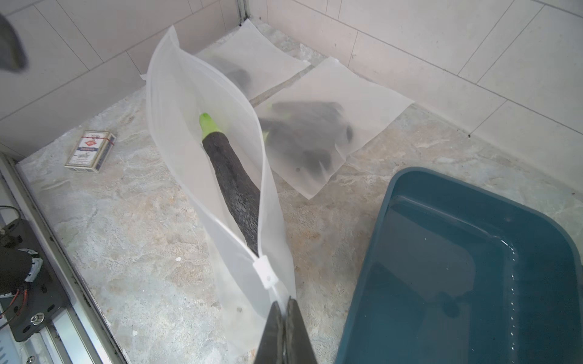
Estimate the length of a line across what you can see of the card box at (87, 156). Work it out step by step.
Physical span ≈ 9.4 cm
Opposite edges: (79, 171), (103, 131)
Span in pixels = √((103 − 79)² + (171 − 131)²) = 47 px
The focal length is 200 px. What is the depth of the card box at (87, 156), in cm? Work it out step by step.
Depth = focal length × physical span ÷ span in pixels = 200 × 9.4 ÷ 47 = 40.0 cm
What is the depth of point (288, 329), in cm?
7.4
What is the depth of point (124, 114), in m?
0.50
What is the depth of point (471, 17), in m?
0.35
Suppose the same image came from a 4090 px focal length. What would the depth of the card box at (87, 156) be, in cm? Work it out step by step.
Depth = focal length × physical span ÷ span in pixels = 4090 × 9.4 ÷ 47 = 818.0 cm
